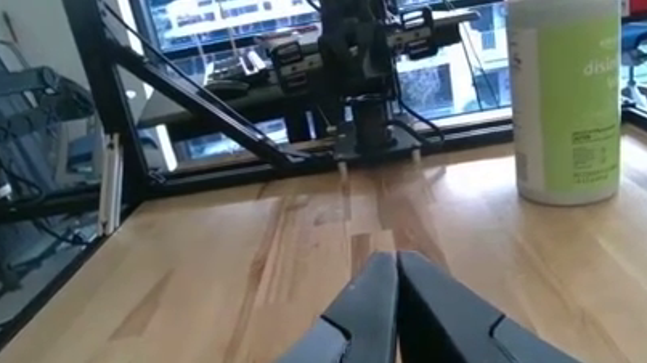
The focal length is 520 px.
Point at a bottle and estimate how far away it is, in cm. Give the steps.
Pixel: (561, 16)
Endpoints: (514, 96), (618, 89)
Apparent span = sqrt((618 - 514)^2 + (96 - 89)^2) = 104 px
Actual span: about 9.5 cm
Distance = focal length * actual span / apparent span = 520 * 9.5 / 104 = 47.5 cm
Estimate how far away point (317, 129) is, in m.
1.15
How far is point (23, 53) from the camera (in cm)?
302.1
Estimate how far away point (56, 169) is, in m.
2.58
